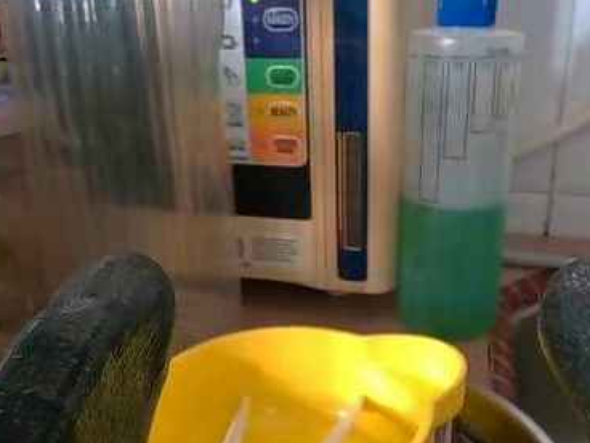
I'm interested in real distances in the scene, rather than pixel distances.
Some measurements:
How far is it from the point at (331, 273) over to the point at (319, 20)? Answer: 13.9 centimeters.
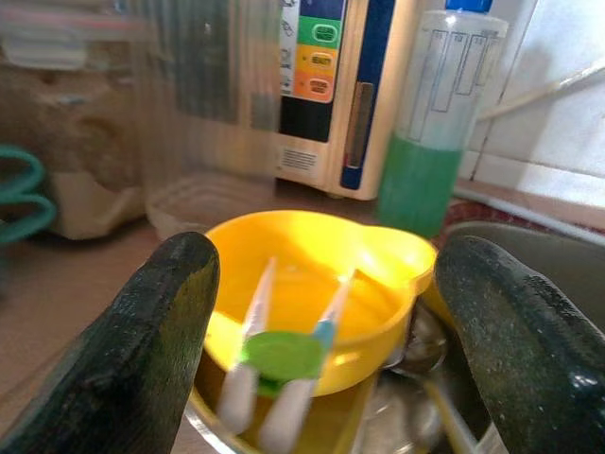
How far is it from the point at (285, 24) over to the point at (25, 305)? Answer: 24.7 centimeters.
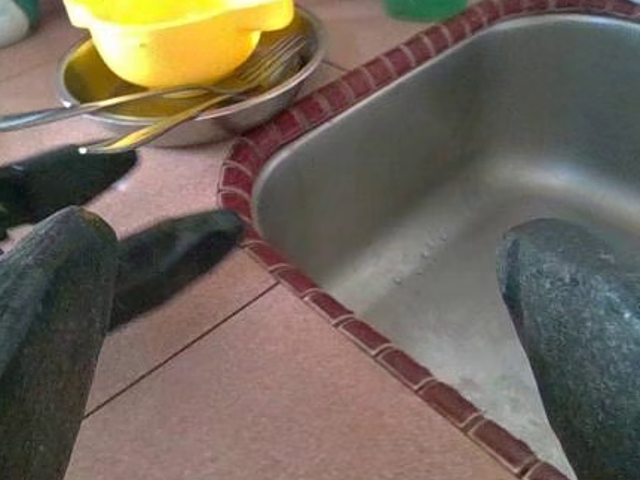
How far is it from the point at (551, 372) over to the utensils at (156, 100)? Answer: 27.6 centimeters.
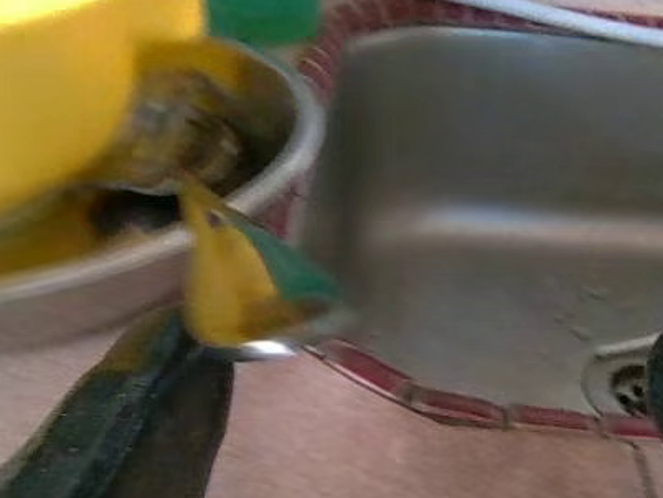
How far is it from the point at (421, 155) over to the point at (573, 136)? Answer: 9.9 centimeters.
